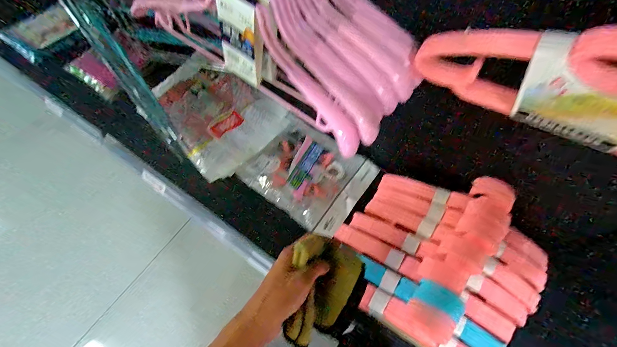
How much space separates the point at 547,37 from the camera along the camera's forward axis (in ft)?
1.02

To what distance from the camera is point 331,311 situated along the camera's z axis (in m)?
0.35

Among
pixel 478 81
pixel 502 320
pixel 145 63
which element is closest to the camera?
pixel 478 81

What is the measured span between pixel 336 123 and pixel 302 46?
11.6 centimetres

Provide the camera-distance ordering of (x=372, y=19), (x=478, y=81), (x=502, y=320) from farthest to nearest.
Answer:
(x=502, y=320) → (x=372, y=19) → (x=478, y=81)

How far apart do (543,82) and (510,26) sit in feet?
0.28

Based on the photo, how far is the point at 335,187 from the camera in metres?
0.75

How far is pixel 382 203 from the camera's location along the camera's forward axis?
2.280 ft

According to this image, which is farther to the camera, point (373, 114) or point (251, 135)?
point (251, 135)

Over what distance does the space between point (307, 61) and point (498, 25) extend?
0.835 feet

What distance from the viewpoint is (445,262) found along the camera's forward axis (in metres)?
0.56

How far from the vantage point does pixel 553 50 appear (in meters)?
0.30

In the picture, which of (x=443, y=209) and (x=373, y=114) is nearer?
(x=373, y=114)

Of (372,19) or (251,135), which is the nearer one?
(372,19)

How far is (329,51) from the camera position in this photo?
1.305ft

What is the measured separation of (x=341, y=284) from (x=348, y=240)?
272 mm

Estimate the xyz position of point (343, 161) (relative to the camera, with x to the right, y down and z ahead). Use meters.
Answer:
(0.100, -0.035, 0.785)

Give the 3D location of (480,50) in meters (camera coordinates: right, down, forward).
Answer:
(0.232, -0.166, 0.369)

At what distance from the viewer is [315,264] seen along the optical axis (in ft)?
1.11

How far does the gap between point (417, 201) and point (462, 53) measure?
371 millimetres

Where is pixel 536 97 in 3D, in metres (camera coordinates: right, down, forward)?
(0.289, -0.096, 0.346)

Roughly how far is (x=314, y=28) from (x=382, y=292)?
1.631 ft

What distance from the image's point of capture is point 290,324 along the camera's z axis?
31.9 centimetres
